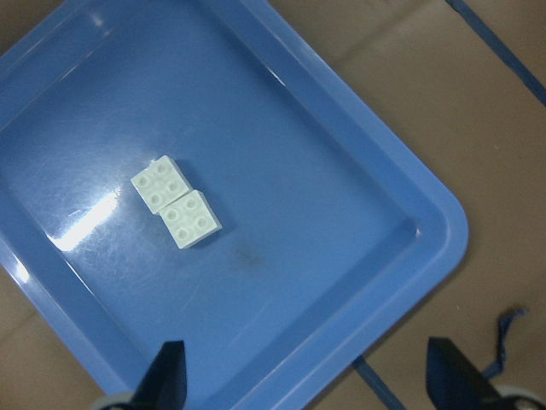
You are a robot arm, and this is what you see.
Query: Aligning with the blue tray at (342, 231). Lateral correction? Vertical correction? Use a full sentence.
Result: Before approaching the blue tray, the arm must first move 1.5 in to the right and 0.9 in up.
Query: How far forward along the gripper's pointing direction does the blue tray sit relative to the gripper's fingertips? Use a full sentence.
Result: Measured along the approach axis, the fingertips are short of the blue tray by 5.7 in.
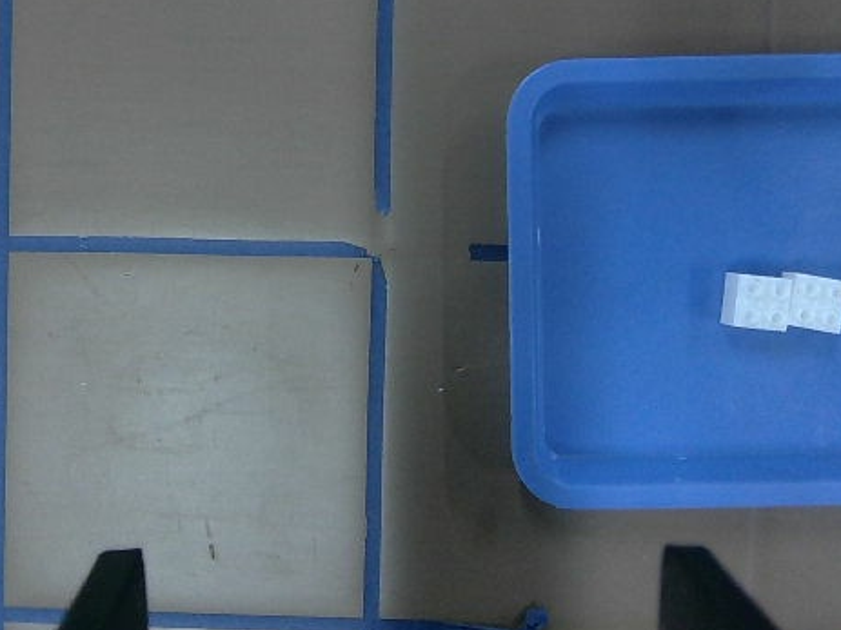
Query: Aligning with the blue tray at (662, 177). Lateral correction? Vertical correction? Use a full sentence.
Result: Before approaching the blue tray, the arm must first move 7.3 in to the right and 2.5 in up.
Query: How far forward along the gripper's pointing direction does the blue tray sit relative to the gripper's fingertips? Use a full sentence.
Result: Measured along the approach axis, the fingertips are short of the blue tray by 14.9 in.
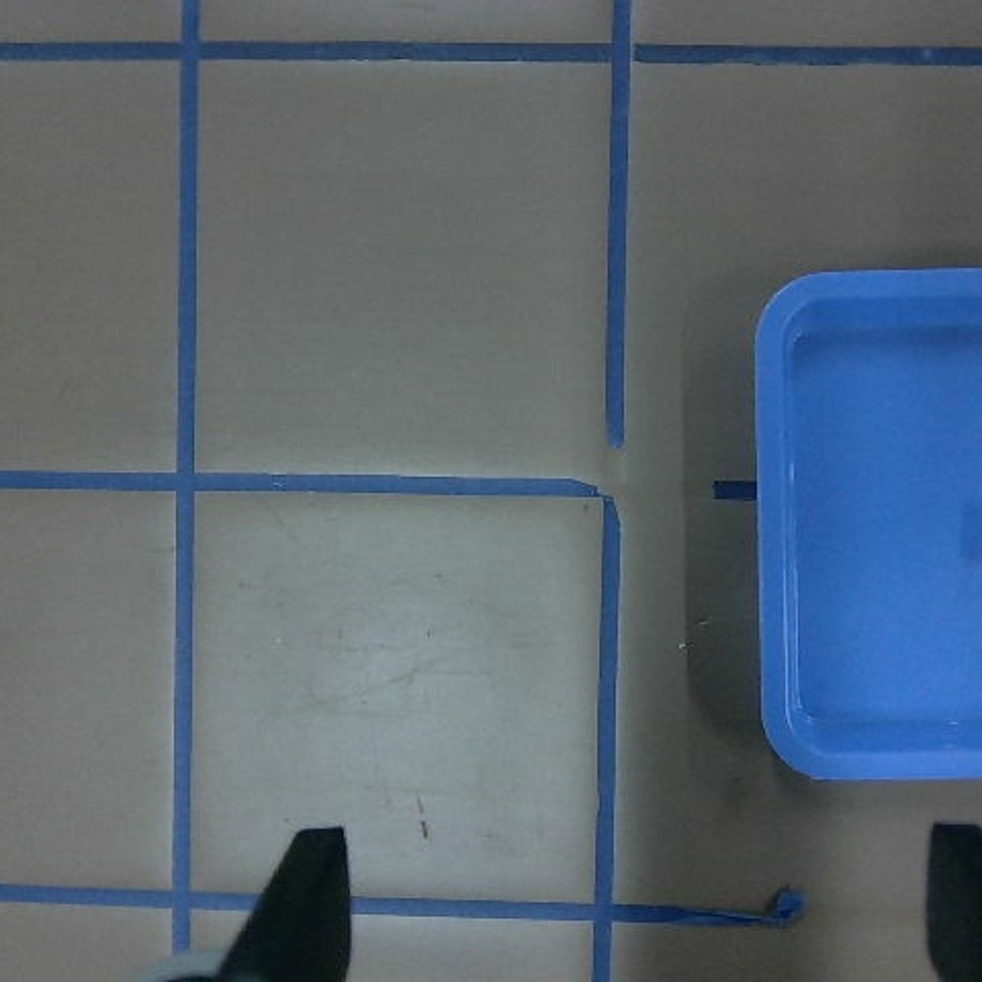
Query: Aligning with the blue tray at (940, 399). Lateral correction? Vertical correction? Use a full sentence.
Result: Before approaching the blue tray, the arm must first move 7.5 in to the right and 2.7 in up.
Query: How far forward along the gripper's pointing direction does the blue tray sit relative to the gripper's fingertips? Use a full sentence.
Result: Measured along the approach axis, the fingertips are short of the blue tray by 14.8 in.
